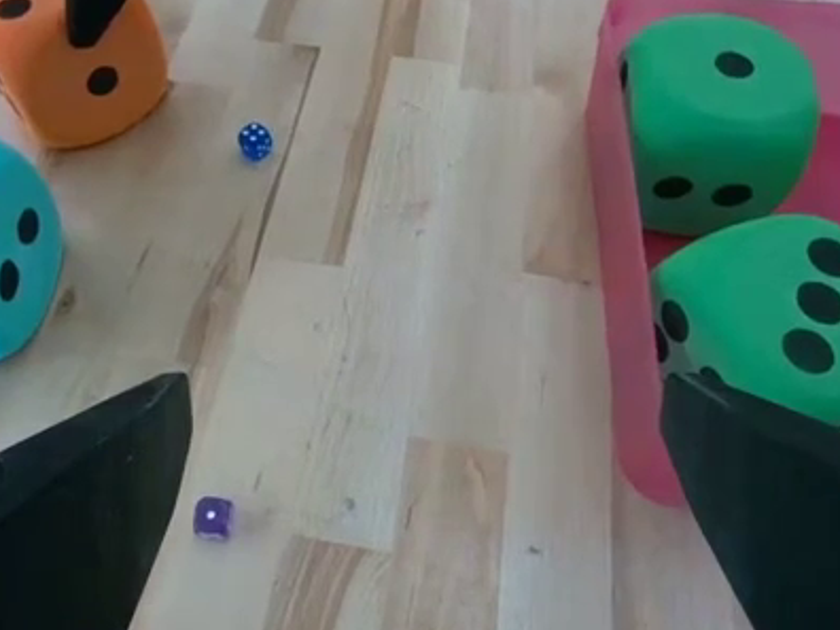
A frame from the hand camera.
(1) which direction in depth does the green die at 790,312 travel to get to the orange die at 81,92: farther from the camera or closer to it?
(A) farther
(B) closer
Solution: (A) farther
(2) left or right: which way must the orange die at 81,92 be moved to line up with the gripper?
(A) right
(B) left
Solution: (A) right
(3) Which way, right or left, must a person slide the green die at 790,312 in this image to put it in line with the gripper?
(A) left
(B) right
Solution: (A) left
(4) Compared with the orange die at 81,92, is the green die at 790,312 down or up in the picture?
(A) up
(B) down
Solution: (B) down
